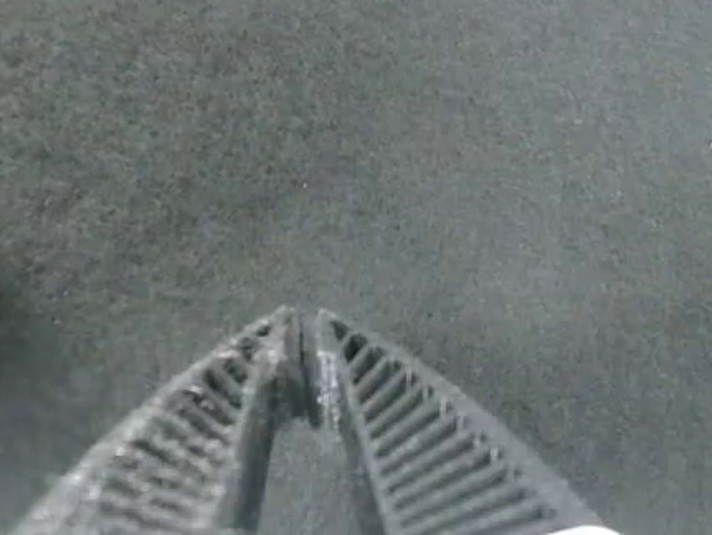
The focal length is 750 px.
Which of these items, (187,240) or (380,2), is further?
(380,2)

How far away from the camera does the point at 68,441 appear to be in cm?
15.6

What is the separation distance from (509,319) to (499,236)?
2.1 centimetres

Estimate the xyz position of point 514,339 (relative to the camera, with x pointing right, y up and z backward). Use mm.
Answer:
(38, -17, -178)

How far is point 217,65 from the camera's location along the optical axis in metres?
0.186

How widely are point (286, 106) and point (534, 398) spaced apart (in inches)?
3.64

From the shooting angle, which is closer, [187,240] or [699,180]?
[187,240]

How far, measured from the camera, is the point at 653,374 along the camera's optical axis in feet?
0.597

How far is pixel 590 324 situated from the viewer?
7.20 inches

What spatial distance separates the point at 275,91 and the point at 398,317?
2.55 inches

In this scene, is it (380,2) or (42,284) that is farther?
(380,2)

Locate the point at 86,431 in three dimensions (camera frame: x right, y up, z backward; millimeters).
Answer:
(-55, -34, -157)

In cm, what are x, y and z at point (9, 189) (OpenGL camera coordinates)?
(-7.8, 1.8, -16.9)

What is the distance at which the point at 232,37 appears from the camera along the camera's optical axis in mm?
189

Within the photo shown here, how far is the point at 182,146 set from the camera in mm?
179

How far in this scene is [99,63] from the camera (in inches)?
7.13

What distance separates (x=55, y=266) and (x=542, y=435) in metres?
0.115

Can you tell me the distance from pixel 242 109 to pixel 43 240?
0.055m

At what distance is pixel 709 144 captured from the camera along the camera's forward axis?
0.204 m

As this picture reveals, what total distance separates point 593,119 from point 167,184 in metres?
0.113

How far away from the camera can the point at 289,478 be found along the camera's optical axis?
161mm
